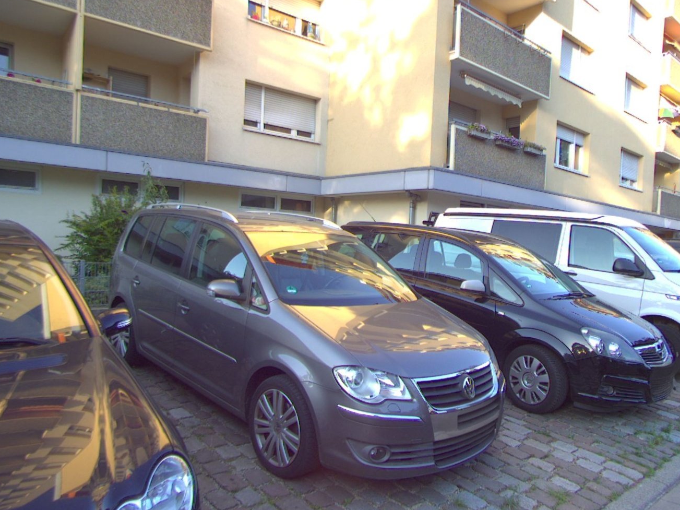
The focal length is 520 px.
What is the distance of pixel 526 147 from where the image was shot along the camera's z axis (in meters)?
14.3

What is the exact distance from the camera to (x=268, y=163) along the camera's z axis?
46.0 feet

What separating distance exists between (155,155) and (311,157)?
4.68m

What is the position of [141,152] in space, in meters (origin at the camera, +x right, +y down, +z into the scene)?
(-4.32, -2.14, 11.34)

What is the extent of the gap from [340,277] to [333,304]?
84 centimetres

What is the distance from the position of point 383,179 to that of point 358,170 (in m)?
1.81

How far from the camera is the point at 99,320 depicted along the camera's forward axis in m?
2.68

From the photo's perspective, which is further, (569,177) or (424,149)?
(569,177)

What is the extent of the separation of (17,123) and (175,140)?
10.3 ft

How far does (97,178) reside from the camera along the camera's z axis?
11.6 meters

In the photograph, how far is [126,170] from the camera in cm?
1120

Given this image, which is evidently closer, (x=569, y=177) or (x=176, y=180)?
(x=176, y=180)

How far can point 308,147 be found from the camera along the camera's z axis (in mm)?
14787

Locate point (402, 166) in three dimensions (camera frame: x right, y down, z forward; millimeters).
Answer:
(1547, -2136, 12944)

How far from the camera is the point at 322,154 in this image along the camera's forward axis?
49.6 feet

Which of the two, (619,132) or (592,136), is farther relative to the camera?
(619,132)

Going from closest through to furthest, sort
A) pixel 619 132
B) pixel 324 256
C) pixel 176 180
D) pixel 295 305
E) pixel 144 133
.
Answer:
pixel 295 305 → pixel 324 256 → pixel 144 133 → pixel 176 180 → pixel 619 132

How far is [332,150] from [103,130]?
244 inches

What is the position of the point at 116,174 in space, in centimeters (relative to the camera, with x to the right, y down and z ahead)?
(-509, -177, 1185)

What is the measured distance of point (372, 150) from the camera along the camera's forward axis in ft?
45.2

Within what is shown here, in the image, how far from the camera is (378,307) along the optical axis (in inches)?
144

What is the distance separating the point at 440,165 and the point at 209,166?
5516 mm

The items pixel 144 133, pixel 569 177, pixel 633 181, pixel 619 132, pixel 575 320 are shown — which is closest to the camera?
pixel 575 320
